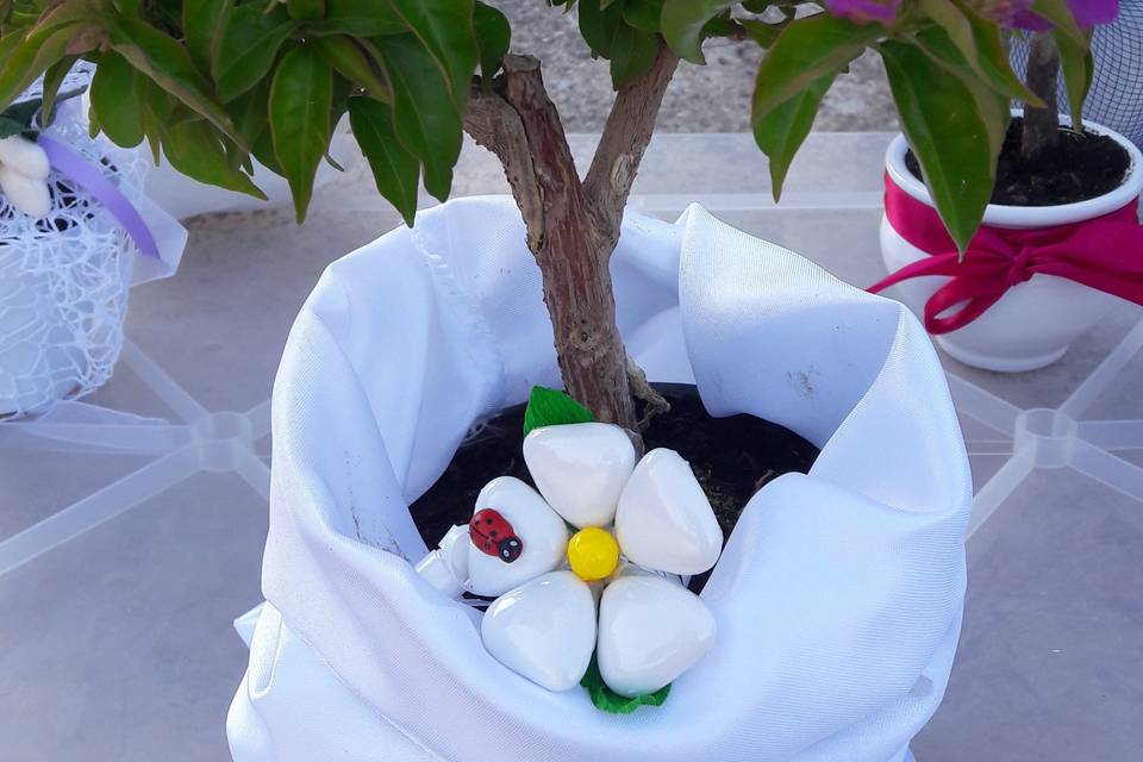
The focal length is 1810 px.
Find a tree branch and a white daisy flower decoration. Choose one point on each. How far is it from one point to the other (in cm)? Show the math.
Tree branch: pixel (626, 144), depth ≈ 42.9 cm
White daisy flower decoration: pixel (588, 563), depth ≈ 41.2 cm
Difference in the image plane ≈ 9.8 cm
Depth difference = 42.9 - 41.2 = 1.7 cm
Distance = sqrt(difference in the image plane^2 + depth difference^2) = sqrt(9.8^2 + 1.7^2) = 9.9 cm
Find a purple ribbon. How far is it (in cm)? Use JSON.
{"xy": [100, 192], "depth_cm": 62.7}
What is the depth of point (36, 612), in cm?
57.0
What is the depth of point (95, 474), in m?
0.63
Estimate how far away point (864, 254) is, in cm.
72.4
